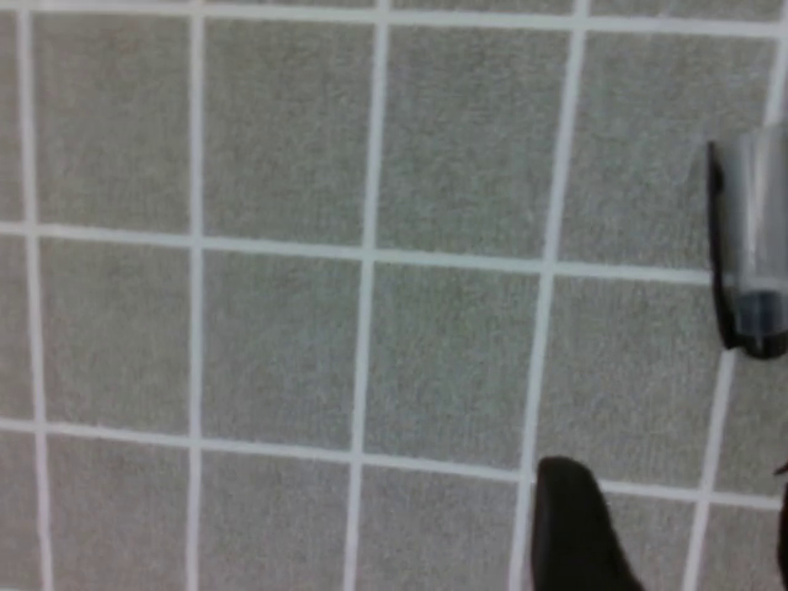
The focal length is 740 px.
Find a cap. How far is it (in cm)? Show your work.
Position in the image: (750, 245)
Endpoints: (747, 131), (747, 353)
Size in the image = 353 - 131 = 222 px
Real size ≈ 4.5 cm
Distance from the camera = focal length · real size / size in the image = 740 · 4.5 / 222 = 15.0 cm
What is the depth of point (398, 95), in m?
0.15
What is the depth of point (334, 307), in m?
0.17
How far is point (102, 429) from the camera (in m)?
0.18
